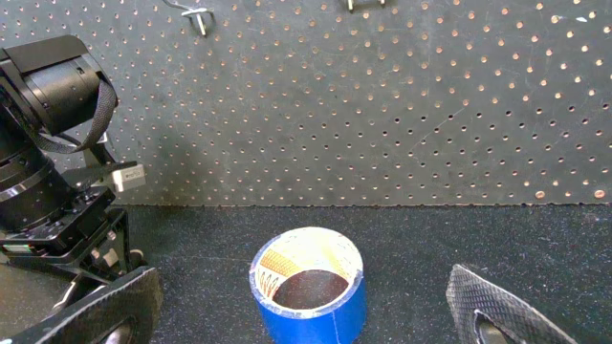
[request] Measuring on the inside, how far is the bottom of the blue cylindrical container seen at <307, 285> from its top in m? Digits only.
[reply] 0.056
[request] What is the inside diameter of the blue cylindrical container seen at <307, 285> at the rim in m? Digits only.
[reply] 0.079
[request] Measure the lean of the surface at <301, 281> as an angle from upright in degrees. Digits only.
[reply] 88
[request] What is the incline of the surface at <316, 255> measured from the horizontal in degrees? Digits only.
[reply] 81
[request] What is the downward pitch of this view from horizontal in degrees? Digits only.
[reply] 29
